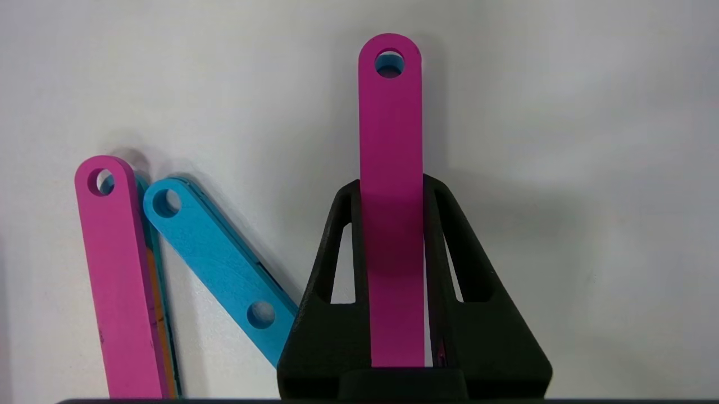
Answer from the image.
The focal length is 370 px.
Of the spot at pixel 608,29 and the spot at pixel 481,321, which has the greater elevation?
The spot at pixel 481,321
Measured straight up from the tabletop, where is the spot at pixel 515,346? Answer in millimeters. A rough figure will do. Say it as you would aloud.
Fifty-five millimetres
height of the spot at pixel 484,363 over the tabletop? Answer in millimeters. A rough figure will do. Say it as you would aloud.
Fifty-eight millimetres
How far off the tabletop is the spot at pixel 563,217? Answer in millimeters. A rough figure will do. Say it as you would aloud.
Zero millimetres
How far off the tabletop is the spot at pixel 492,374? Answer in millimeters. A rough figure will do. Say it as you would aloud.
Sixty millimetres
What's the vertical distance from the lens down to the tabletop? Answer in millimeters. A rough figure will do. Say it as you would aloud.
One hundred twenty-seven millimetres
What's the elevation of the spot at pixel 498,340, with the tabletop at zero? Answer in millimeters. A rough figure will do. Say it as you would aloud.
Fifty-four millimetres
